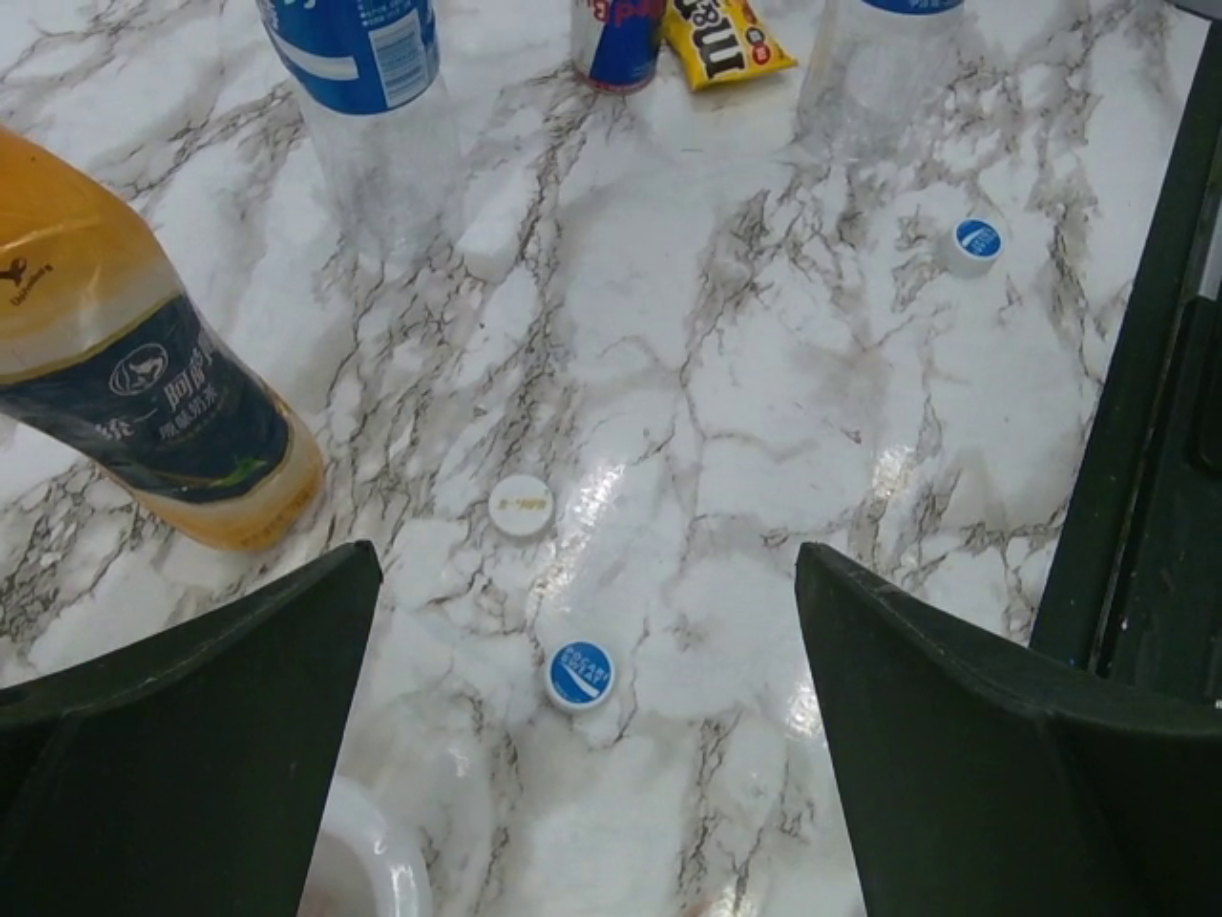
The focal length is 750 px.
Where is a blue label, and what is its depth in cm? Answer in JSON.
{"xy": [363, 56], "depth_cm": 27.5}
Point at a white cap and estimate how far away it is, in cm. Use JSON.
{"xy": [974, 247], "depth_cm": 39.8}
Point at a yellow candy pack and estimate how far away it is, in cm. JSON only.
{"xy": [718, 39], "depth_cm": 43.6}
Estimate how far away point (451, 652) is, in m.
0.32
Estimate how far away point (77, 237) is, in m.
0.17
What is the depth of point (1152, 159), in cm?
45.3
